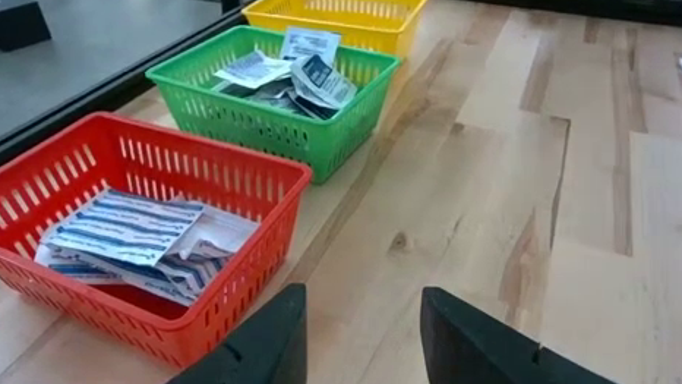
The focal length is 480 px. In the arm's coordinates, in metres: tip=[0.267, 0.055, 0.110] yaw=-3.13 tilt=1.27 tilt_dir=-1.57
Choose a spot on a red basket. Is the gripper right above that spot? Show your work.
Red basket: pixel (117, 226)
Spot straight below the gripper: below the picture
Error right in the picture: about -0.116 m
Error up in the picture: about 0.118 m
Picture right, in the arm's axes = (cos(yaw), sin(yaw)) = (cos(-3.13), sin(-3.13)) = (-1.000, -0.012)
Picture up, in the arm's axes = (-sin(yaw), cos(yaw)) = (0.012, -1.000)
Move = error right * picture right + error up * picture up = -0.116 * (-1.000, -0.012) + 0.118 * (0.012, -1.000) = (0.117, -0.117) m
New position = tip + move = (0.267, 0.055) + (0.117, -0.117) = (0.384, -0.062) m
Distance to move = sqrt(0.117^2 + (-0.117)^2) = 0.165 m
Lined up (within 0.02 m)? 0.165 >= 0.02, so no
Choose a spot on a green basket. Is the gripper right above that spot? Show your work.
Green basket: pixel (270, 88)
Spot straight below the gripper: below the picture
Error right in the picture: about -0.047 m
Error up in the picture: about 0.247 m
Picture right, in the arm's axes = (cos(yaw), sin(yaw)) = (cos(-3.13), sin(-3.13)) = (-1.000, -0.012)
Picture up, in the arm's axes = (-sin(yaw), cos(yaw)) = (0.012, -1.000)
Move = error right * picture right + error up * picture up = -0.047 * (-1.000, -0.012) + 0.247 * (0.012, -1.000) = (0.050, -0.246) m
New position = tip + move = (0.267, 0.055) + (0.050, -0.246) = (0.317, -0.191) m
Distance to move = sqrt(0.050^2 + (-0.246)^2) = 0.251 m
Lined up (within 0.02 m)? 0.251 >= 0.02, so no
